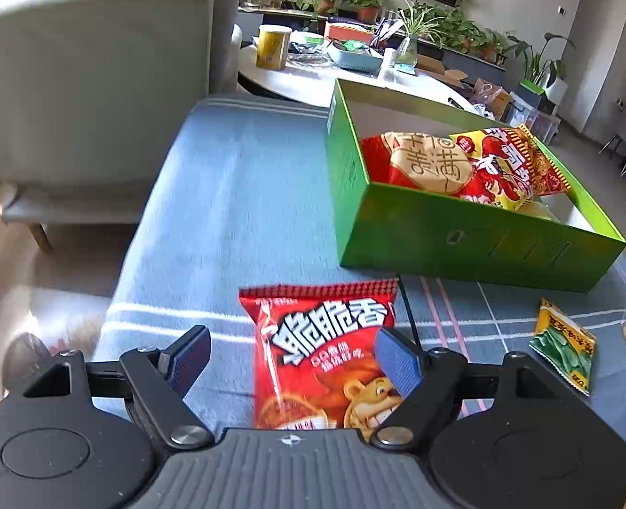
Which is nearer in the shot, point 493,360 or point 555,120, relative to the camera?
point 493,360

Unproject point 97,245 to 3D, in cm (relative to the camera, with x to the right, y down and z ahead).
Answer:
(-57.4, -2.2, 81.7)

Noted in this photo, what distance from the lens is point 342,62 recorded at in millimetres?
934

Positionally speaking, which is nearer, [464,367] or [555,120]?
[464,367]

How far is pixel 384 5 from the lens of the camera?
205.7 centimetres

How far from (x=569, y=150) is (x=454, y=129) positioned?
3332 millimetres

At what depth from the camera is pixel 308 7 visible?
191.6 centimetres

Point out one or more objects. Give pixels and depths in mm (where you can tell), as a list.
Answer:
- red snack bag [324, 354]
- small green packet [566, 349]: 204 mm
- yellow-red lobster snack bag [512, 166]: 282 mm
- green box [470, 236]: 221 mm
- grey armchair [70, 67]: 343 mm
- red rice-cracker bag [418, 163]: 251 mm

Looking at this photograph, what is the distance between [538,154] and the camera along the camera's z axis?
0.301m

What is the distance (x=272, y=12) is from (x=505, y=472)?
238.6 cm

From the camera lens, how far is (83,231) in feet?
2.748

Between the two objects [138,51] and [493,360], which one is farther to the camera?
[138,51]

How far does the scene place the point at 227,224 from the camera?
24.4 centimetres

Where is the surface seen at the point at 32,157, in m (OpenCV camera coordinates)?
(-0.533, -0.186, 0.499)

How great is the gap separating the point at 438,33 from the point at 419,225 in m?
2.614

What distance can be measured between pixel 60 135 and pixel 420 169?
571 mm

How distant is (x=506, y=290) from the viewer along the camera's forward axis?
25.6cm

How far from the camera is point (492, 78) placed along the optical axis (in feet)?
7.681
